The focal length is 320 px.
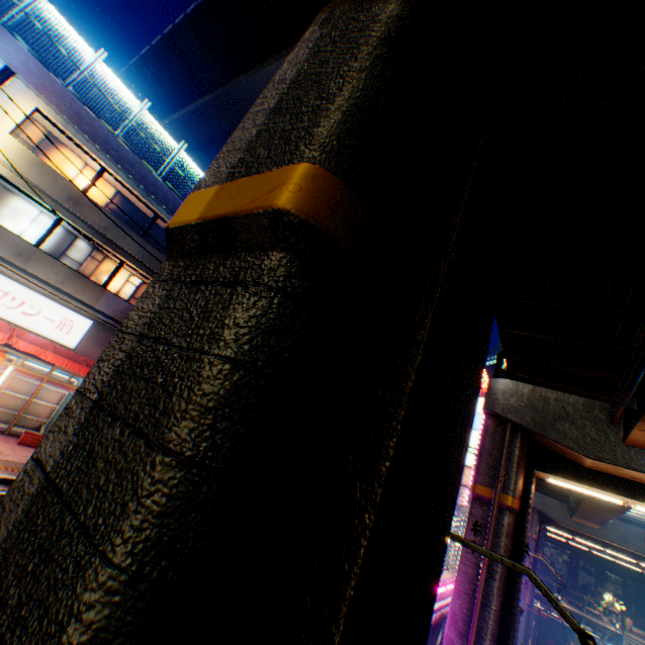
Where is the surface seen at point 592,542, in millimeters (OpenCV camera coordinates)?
(27112, 22065, 32563)

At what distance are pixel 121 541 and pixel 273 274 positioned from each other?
1.20 meters

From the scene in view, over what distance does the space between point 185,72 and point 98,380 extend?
32.7 meters

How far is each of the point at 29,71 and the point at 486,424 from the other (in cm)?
2231

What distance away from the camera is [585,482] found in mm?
11466

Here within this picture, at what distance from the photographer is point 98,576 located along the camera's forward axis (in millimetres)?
1120

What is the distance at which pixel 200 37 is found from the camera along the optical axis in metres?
22.5

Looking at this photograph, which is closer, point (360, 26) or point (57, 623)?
point (57, 623)

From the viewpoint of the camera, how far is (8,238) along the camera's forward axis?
39.6 ft

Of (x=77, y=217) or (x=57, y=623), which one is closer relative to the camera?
(x=57, y=623)

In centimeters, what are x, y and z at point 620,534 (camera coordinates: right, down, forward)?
(2842, 2023, 3100)

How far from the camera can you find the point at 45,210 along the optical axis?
13500mm

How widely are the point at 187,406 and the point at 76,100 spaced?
59.3 feet

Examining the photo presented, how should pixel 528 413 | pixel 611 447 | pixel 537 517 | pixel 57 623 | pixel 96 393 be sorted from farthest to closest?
pixel 537 517 → pixel 528 413 → pixel 611 447 → pixel 96 393 → pixel 57 623

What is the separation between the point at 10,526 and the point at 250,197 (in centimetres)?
200

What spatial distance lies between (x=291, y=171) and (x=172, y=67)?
3293 centimetres

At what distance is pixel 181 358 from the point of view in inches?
60.9

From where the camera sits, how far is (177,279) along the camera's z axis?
202cm

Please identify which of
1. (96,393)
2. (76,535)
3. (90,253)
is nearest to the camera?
(76,535)

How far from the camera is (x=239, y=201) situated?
1.86 m

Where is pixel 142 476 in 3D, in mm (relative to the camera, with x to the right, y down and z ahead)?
(-707, 601, 1262)

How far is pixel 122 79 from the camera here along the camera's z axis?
28.6m

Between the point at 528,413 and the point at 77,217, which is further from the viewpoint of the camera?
the point at 77,217
